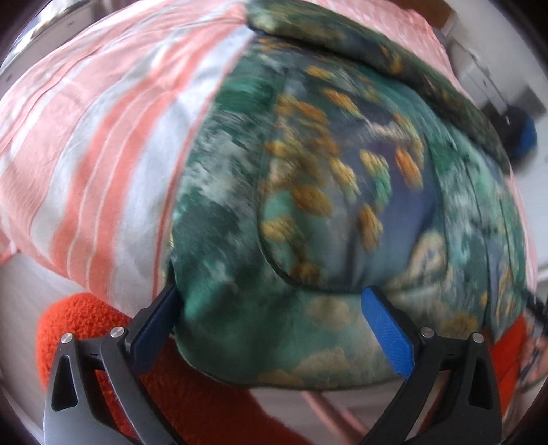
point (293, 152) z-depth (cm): 9.2
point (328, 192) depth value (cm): 9.3
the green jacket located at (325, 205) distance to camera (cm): 9.1
